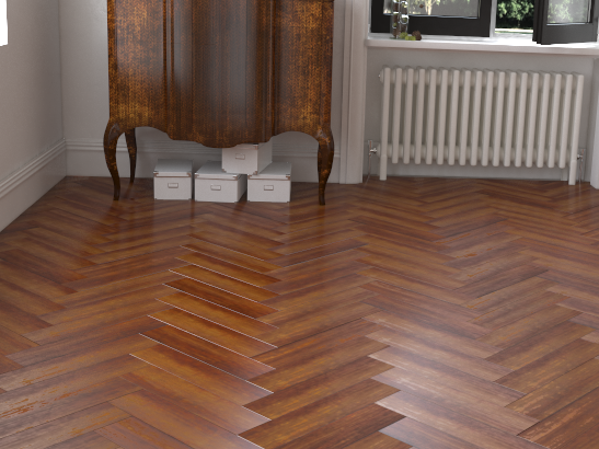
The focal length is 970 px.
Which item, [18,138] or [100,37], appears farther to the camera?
[100,37]

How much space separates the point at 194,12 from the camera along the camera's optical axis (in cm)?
520

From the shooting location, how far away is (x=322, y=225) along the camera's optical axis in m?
5.12

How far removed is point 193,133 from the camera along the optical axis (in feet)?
17.6

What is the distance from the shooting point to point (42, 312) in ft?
12.4

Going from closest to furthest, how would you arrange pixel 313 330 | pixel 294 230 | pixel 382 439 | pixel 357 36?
pixel 382 439
pixel 313 330
pixel 294 230
pixel 357 36

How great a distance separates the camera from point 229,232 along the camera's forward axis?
4.93 metres

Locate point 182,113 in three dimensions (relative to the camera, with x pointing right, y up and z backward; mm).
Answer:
(-630, 604, -5339)

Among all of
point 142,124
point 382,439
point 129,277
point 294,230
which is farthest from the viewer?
point 142,124

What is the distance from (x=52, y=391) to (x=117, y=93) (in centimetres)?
259

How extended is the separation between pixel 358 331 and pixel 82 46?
312 cm

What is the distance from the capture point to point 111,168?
547 cm

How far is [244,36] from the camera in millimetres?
5224

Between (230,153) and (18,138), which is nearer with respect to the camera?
(18,138)

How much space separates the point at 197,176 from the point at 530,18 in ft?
15.9

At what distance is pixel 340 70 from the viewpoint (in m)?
5.96

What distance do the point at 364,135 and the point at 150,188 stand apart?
135 centimetres

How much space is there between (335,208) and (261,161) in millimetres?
522

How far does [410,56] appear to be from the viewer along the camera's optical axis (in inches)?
248

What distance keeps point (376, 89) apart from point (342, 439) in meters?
3.89

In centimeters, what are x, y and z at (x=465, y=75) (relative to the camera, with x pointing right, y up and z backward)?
(105, 95, -607)

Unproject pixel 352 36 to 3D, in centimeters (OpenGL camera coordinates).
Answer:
(32, 114, -587)
